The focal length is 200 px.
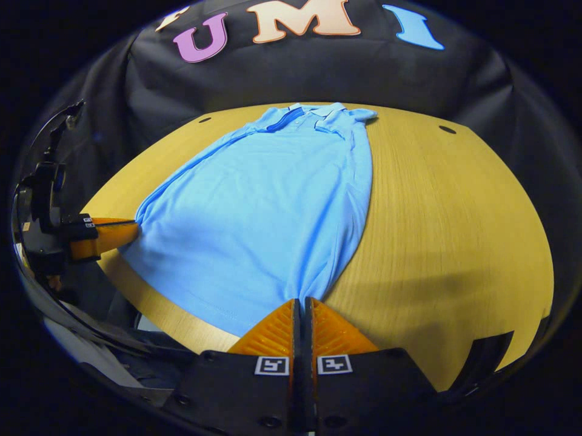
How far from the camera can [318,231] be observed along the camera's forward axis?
19.0cm

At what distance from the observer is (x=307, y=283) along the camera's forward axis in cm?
15.4

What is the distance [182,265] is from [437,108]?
83.0 centimetres

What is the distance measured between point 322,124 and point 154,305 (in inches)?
17.41

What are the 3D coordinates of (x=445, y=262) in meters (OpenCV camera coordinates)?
(0.152, 0.049, 0.142)

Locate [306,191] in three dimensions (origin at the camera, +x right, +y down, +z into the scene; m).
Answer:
(0.019, -0.037, 0.236)

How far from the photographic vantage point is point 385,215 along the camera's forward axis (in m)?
0.19

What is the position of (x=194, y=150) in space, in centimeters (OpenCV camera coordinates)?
(-23.1, -18.3, 39.6)

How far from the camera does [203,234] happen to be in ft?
0.69

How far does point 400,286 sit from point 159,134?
42.13 inches

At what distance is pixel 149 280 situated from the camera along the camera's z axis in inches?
6.94

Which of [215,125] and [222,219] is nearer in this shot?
[222,219]

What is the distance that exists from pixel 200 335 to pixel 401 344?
0.566ft

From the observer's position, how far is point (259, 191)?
9.77 inches

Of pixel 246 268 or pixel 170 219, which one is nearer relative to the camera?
pixel 246 268

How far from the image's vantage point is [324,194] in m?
0.23

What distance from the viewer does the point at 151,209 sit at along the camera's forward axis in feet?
0.86

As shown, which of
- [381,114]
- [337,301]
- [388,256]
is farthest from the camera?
[381,114]

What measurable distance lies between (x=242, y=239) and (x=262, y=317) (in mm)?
93

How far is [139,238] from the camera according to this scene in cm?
22.2

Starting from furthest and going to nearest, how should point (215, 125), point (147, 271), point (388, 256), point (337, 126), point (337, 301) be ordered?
1. point (215, 125)
2. point (337, 126)
3. point (147, 271)
4. point (388, 256)
5. point (337, 301)

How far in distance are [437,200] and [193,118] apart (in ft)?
3.06

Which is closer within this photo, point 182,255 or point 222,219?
point 182,255
